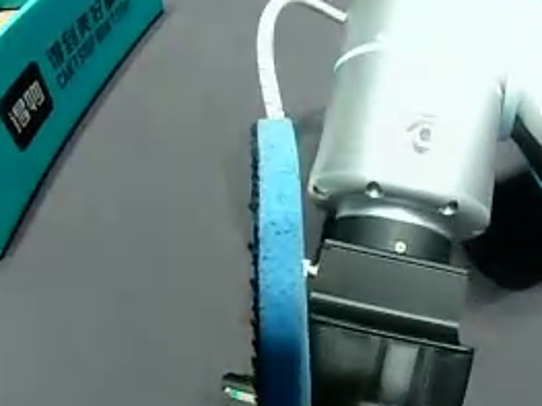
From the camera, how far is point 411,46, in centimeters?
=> 19.6 centimeters
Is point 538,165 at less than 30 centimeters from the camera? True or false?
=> True
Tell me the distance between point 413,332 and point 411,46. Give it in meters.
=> 0.134 meters
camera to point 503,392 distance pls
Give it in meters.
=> 0.256 meters
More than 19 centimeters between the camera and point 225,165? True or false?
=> True
